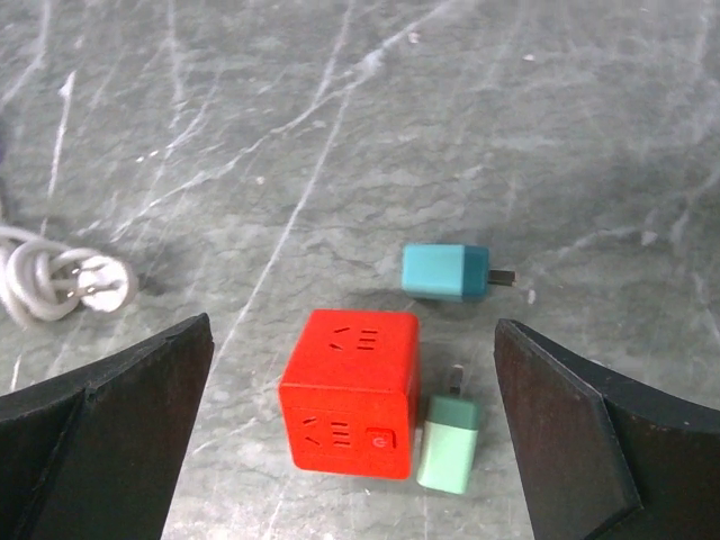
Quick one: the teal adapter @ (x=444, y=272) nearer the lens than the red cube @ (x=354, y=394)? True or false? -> false
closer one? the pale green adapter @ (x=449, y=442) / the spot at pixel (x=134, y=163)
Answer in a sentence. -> In the depth comparison of the pale green adapter @ (x=449, y=442) and the spot at pixel (x=134, y=163), the closer one is the pale green adapter @ (x=449, y=442).
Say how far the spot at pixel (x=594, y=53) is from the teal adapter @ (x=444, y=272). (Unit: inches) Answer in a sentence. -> The estimated distance from the teal adapter @ (x=444, y=272) to the spot at pixel (x=594, y=53) is 7.0 inches.
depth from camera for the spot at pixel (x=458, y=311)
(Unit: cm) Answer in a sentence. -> The spot at pixel (x=458, y=311) sits 28.9 centimetres from the camera.
